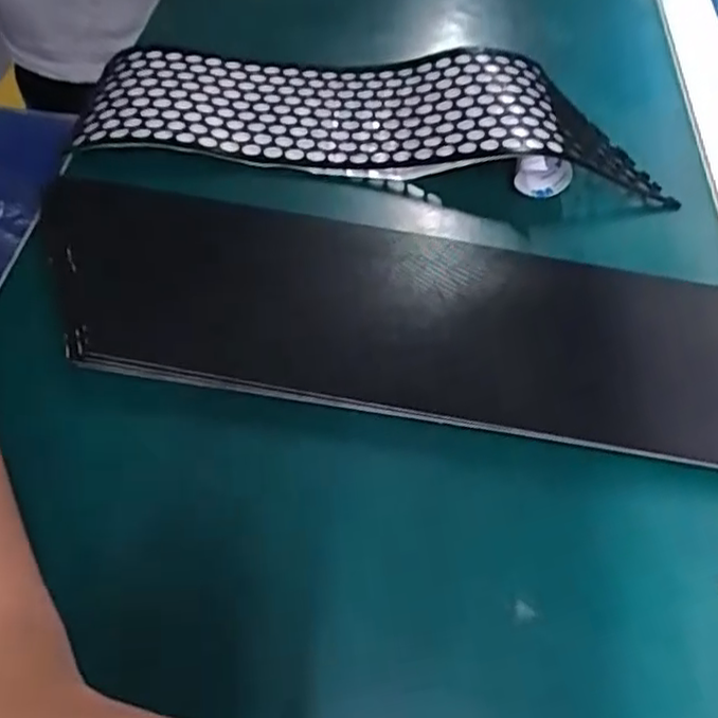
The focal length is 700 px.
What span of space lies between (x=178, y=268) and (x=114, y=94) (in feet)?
0.434

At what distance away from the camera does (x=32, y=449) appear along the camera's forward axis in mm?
274

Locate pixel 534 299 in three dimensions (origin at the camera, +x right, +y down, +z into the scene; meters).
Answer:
(0.086, -0.030, 0.344)

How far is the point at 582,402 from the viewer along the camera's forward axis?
36.1 centimetres

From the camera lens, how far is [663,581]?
256 mm

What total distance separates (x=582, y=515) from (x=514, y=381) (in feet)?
0.352

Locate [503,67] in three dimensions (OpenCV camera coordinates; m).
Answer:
(0.085, -0.171, 0.408)

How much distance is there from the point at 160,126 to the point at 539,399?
0.811ft

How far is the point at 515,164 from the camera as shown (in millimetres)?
367

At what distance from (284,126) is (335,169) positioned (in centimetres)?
4.2

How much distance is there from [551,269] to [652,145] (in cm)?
13.7

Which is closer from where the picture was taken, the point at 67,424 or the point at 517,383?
the point at 67,424

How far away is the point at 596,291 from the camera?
1.114 feet

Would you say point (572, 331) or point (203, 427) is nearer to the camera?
point (203, 427)

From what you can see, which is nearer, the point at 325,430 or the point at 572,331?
the point at 325,430

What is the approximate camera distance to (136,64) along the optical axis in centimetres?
40.7

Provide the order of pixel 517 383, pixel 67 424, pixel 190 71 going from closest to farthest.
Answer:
pixel 67 424 → pixel 517 383 → pixel 190 71

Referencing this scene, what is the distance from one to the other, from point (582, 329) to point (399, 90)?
7.04 inches

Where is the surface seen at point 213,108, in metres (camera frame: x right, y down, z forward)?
(-0.081, -0.139, 0.387)

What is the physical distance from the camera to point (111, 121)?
0.373 metres

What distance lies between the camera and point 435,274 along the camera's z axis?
331 mm

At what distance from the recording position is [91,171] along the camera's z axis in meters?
0.349

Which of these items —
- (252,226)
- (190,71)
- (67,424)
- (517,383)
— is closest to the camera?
(67,424)
